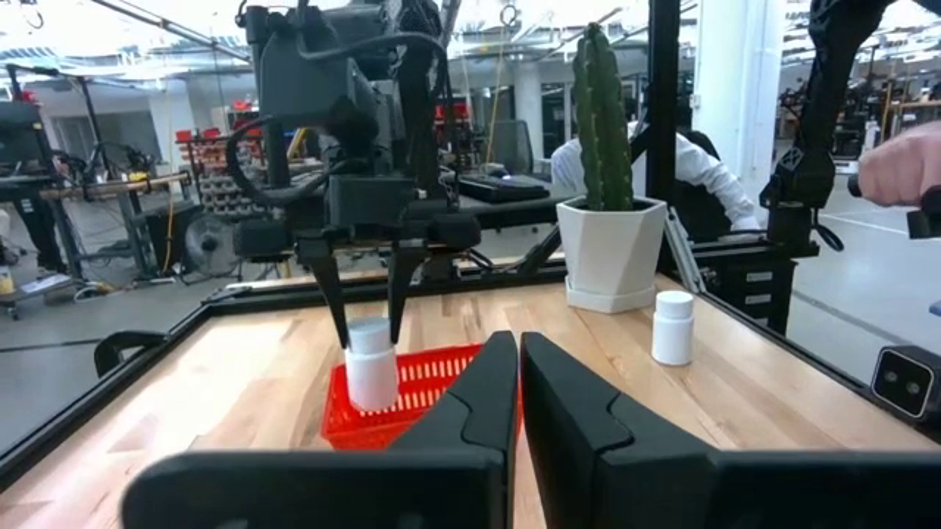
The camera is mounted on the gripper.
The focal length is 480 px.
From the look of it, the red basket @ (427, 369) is 43.2 cm from the camera.
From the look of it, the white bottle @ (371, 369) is 35.7 cm from the camera.
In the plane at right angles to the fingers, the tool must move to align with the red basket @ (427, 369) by 5.5 cm left and 17.8 cm down.
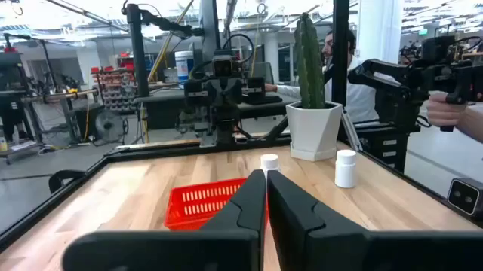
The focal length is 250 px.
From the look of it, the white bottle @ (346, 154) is 47.7 cm from the camera.
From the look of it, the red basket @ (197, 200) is 40.7 cm from the camera.
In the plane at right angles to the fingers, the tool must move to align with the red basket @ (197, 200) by 8.9 cm left and 18.2 cm down.
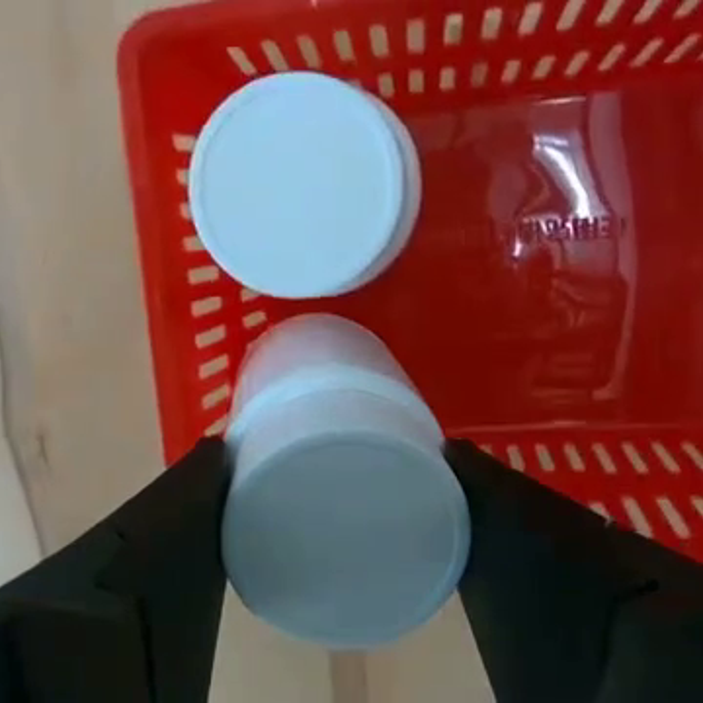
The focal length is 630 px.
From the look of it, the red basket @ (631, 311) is 16.1 cm from the camera.
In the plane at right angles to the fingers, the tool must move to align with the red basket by 8.0 cm right and 1.1 cm up.
